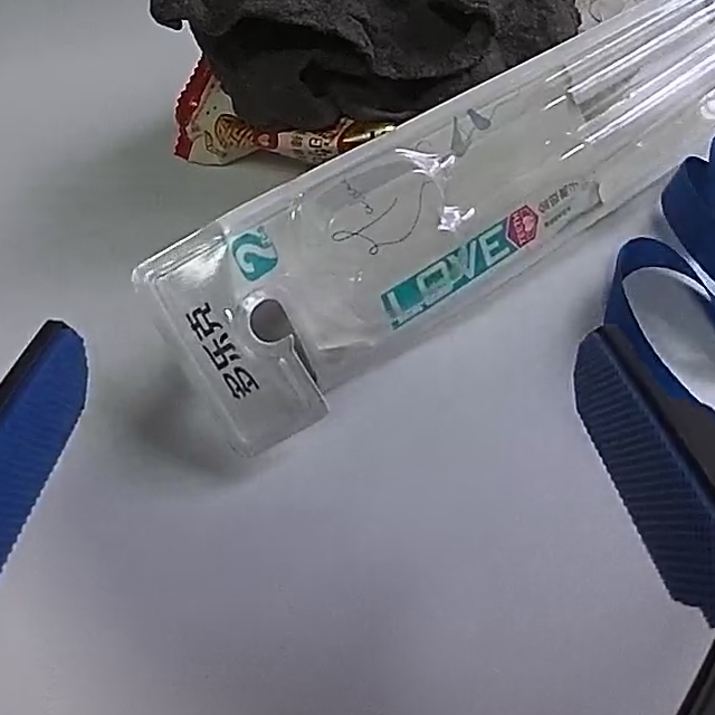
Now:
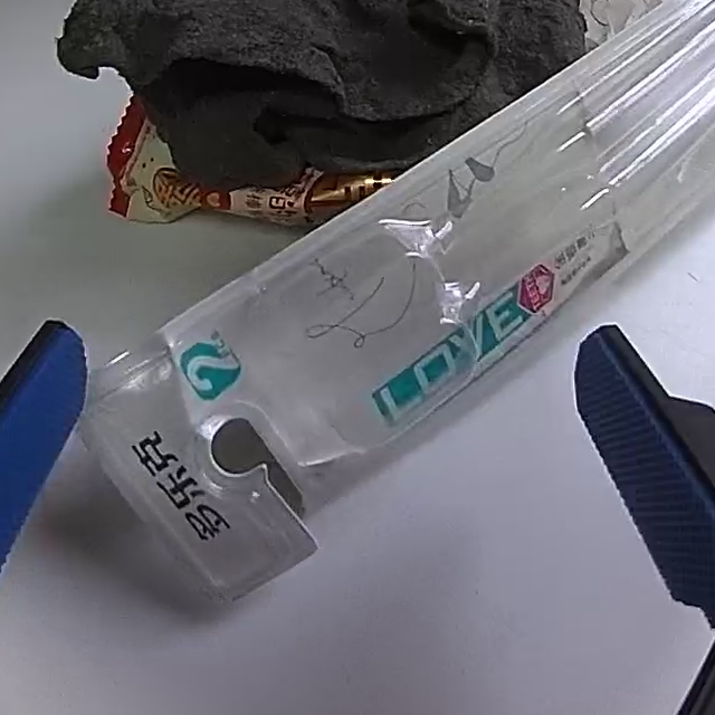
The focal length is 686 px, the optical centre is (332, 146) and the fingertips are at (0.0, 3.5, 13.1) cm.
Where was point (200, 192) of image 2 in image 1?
[253, 133]
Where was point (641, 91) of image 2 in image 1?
[618, 68]
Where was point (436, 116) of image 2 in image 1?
[445, 79]
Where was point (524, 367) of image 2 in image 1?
[510, 291]
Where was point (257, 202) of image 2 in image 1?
[299, 143]
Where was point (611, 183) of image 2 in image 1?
[587, 141]
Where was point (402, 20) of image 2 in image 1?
[423, 4]
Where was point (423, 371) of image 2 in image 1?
[425, 281]
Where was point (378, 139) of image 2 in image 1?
[398, 96]
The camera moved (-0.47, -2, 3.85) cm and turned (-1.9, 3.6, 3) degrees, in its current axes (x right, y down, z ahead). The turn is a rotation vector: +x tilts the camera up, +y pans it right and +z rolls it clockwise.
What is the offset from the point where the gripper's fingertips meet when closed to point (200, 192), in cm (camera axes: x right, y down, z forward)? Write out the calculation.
In image 1: (253, 133)
Lens distortion: small
With the camera's turn undone = (253, 133) rotated by (1.9, -3.6, -3) degrees = (208, 115)
Disparity in y = 115 - 192 = -77 px
Pixels from centre = 115 - 146 = -31 px
Depth = (focal length · move down - pixels from centre · move ahead) / disparity = (686 · (-2) - (-31) · 3.85) / (-77) = (-1372 - (-119.35)) / (-77) = -1252.65 / (-77) = 16.3 cm
Right of the camera = (x - centre x) · depth / focal length = (200 - 332) · 16.3 / 686 = -3.1 cm
Down from the camera = (y - centre y) · depth / focal length = (192 - 146) · 16.3 / 686 = 1.1 cm
From the fingertips = (right, down, depth) - fingertips = (-3.1, 1.1, 16.3) - (0.0, 3.5, 13.1) = (-3.1, -2.4, 3.2) cm
Between the fingers? no
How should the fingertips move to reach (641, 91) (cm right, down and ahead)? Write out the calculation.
In image 1: (618, 68)
Lens distortion: significant, but it mostly cancels in the depth
With the camera's turn undone = (618, 68) rotated by (1.9, -3.6, -3) degrees = (565, 33)
Disparity in x = 565 - 641 = -76 px
Pixels from centre = 565 - 332 = 233 px
Depth = (focal length · move right - pixels from centre · move ahead) / disparity = (686 · (-0.47) - 233 · 3.85) / (-76) = (-322.42 - 897.05) / (-76) = -1219.47 / (-76) = 16.0 cm
Right of the camera ≈ 7.8 cm
Down from the camera ≈ -1.4 cm
From the fingertips = (right, down, depth) - fingertips = (7.8, -1.4, 16.0) - (0.0, 3.5, 13.1) = (7.8, -4.9, 2.9) cm
Between the fingers? no
